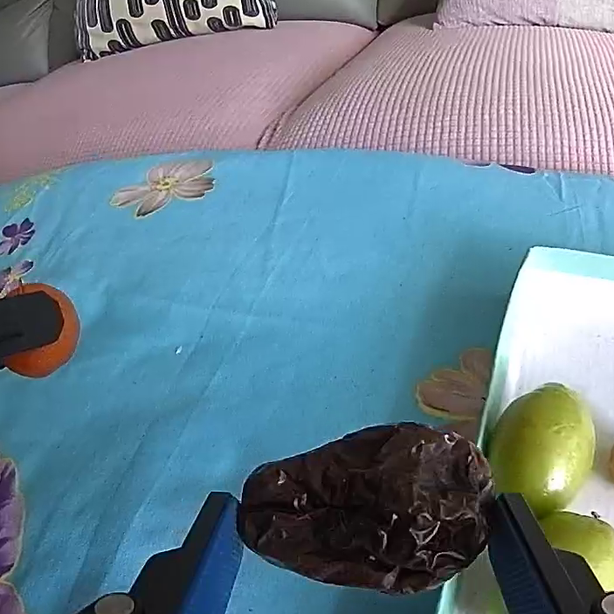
Q: If the frame were rotated by one half-turn, where would the orange located at (31, 362) sit relative to the dark wrinkled date located at (380, 508), left or right?
[a] right [b] left
A: [a]
Q: If the gripper were directly over the orange located at (31, 362) but should be over the dark wrinkled date located at (380, 508), which way should it shift to correct the error, left or right?
[a] right [b] left
A: [a]
Q: In a camera coordinate system whose z axis points into the scene, would the dark wrinkled date located at (380, 508) sit at a higher z than the orange located at (31, 362)?
[a] no [b] yes
A: [a]
